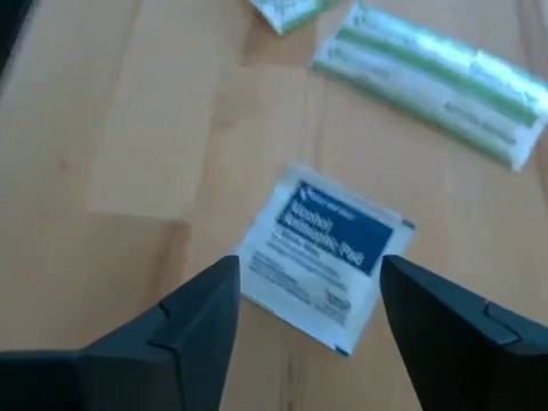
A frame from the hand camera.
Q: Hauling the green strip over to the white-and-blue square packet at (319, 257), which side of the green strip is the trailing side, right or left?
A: right
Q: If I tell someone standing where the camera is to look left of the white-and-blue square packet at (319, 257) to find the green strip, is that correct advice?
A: no
